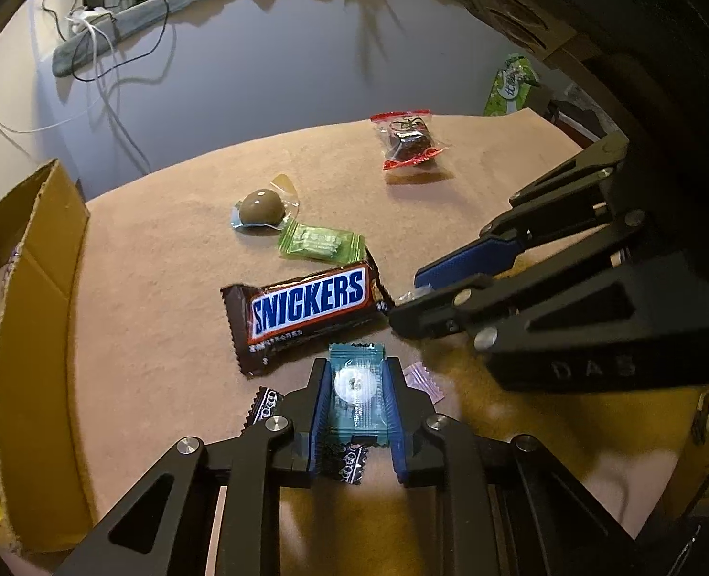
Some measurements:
Distance of the teal mint candy at pixel (355, 390) from the lens?
A) 4.6 inches B) 9.3 inches
A
Distance of pixel (394, 205) from the lens?
A) 12.0 inches B) 7.5 inches
B
Distance of the dark wrapper at pixel (264, 404) from the lens?
A) 3.0 inches B) 4.5 inches C) 1.9 inches
B
Distance of the small pink wrapper at pixel (424, 380) from the lens?
A) 8.8 inches B) 15.4 inches C) 2.9 inches D) 5.0 inches
D
Distance of pixel (122, 325) from the lens?
A) 9.9 inches B) 5.0 inches
B
